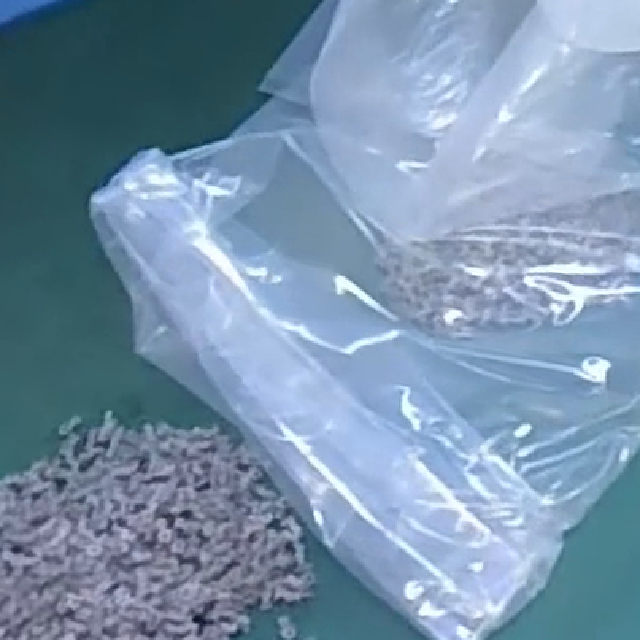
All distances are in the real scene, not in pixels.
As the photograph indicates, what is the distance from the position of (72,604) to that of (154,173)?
0.143 metres

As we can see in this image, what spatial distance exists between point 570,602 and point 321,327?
4.98 inches

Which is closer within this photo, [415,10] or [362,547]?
[362,547]

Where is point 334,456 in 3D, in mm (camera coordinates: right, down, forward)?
(5, 45, 393)

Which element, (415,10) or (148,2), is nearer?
(415,10)

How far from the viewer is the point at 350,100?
464mm

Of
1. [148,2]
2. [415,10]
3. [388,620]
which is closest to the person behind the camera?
[388,620]

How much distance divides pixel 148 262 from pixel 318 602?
129mm

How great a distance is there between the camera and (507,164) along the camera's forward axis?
44.4 centimetres

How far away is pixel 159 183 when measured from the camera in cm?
41.1

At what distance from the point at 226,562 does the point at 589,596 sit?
0.389ft

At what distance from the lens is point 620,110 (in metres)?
0.431

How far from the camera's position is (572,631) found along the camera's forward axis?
378 millimetres

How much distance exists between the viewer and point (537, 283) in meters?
0.445

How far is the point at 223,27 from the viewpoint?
1.873 feet

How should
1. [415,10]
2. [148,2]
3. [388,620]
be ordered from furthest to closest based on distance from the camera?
[148,2]
[415,10]
[388,620]

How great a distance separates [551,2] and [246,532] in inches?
8.95

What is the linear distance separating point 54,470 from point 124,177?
0.104 meters

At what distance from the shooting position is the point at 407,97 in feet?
1.542

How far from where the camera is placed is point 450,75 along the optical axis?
0.476 m

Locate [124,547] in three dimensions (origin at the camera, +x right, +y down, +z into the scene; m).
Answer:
(-0.062, 0.073, 0.392)

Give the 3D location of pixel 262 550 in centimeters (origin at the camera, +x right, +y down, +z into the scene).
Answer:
(-1.8, 7.5, 39.8)
